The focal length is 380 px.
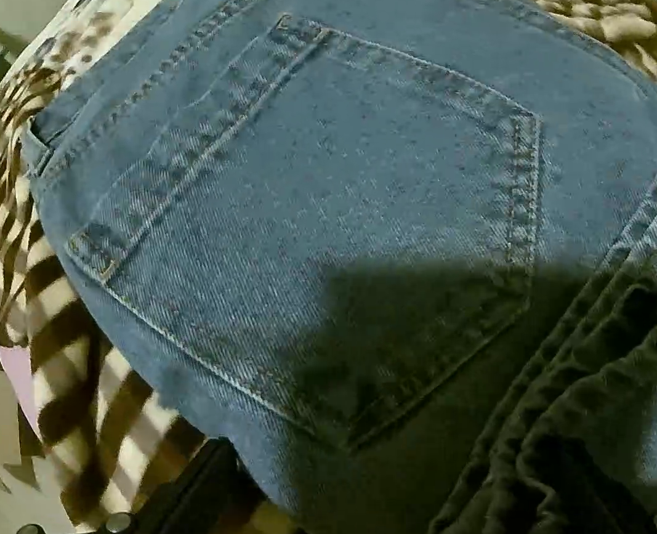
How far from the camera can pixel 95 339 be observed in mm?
128

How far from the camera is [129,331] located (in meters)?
0.118

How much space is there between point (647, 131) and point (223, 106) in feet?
0.554

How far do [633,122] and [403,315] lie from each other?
0.407ft

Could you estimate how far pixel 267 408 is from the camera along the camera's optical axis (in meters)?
0.102

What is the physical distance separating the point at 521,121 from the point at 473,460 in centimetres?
11.2

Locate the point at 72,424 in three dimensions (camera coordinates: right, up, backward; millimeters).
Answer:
(-105, -55, -114)

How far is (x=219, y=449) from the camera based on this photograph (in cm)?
9.2

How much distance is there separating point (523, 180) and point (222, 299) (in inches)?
4.05

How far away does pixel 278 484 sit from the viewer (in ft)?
0.311

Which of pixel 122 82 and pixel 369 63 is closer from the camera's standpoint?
pixel 369 63

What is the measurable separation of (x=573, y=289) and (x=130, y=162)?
170mm

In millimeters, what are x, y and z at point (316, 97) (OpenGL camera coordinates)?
(-6, 64, -133)

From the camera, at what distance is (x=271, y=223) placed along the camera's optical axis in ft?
0.392

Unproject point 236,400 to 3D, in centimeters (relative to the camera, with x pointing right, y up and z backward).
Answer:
(-2.8, -3.8, -10.4)

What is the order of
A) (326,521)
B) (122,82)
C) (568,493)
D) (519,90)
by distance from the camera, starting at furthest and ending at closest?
(122,82) > (519,90) > (326,521) > (568,493)

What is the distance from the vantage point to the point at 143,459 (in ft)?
0.357

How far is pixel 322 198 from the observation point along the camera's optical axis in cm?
11.9

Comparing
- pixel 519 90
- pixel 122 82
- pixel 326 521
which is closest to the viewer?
pixel 326 521

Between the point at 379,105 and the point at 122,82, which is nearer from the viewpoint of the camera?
the point at 379,105

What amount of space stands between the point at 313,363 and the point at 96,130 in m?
0.150

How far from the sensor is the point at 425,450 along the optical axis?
0.089 metres
